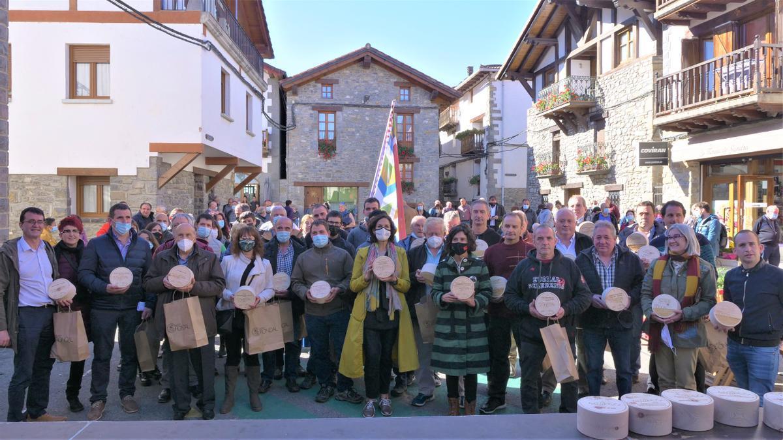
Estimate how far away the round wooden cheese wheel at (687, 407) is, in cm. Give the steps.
Opposite edges: (660, 396), (709, 396)
True size ≈ 22.2 cm
Size in the image = 709 − 660 = 49 px
Focal length ≈ 560 px
Distance from the camera = focal length × true size / size in the image = 560 × 22.2 / 49 = 253.7 cm
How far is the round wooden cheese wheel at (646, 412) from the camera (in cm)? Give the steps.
Opposite edges: (622, 396), (671, 432)
True size ≈ 27.2 cm
Size in the image = √((671 − 622)² + (432 − 396)²) = 61 px
Distance from the camera = focal length × true size / size in the image = 560 × 27.2 / 61 = 249.7 cm
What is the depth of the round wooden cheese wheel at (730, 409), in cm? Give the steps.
Opposite edges: (709, 396), (759, 396)
True size ≈ 22.6 cm
Size in the image = 759 − 709 = 50 px
Distance from the camera = focal length × true size / size in the image = 560 × 22.6 / 50 = 253.1 cm
